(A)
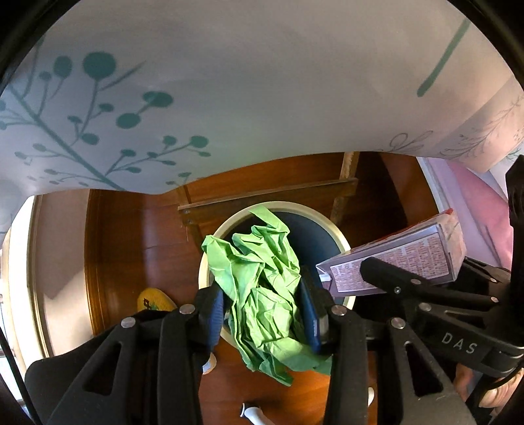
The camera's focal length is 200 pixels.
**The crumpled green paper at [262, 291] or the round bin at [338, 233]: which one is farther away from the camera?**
the round bin

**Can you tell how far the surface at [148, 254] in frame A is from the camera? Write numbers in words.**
forty-nine centimetres

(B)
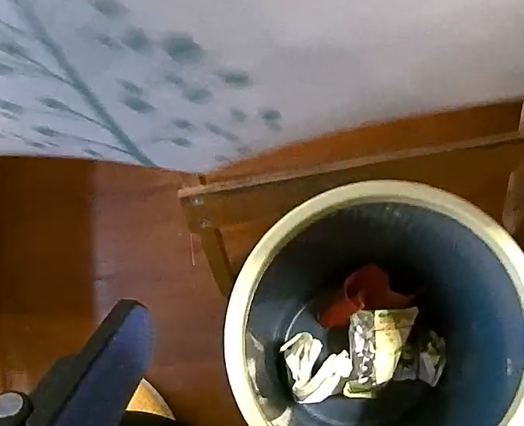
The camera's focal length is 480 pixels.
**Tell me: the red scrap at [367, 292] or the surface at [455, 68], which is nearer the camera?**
the surface at [455, 68]

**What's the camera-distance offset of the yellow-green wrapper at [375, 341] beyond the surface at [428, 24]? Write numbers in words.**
thirty-seven centimetres

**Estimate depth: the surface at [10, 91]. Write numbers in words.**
nine centimetres

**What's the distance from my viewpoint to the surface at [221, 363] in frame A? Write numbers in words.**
forty-one centimetres

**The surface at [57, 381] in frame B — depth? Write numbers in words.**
eight centimetres

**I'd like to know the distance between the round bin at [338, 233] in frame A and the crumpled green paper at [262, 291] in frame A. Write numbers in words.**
twenty-four centimetres

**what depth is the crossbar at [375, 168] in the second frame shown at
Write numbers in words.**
forty-four centimetres

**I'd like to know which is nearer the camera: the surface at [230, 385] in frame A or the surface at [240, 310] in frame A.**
the surface at [240, 310] in frame A

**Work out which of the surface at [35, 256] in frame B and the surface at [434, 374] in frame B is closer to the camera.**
the surface at [434, 374] in frame B

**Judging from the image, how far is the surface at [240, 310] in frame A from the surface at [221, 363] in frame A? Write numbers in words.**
forty-seven centimetres

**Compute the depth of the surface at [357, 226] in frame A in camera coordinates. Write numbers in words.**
fifty-seven centimetres

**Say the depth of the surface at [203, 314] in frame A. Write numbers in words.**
seven centimetres

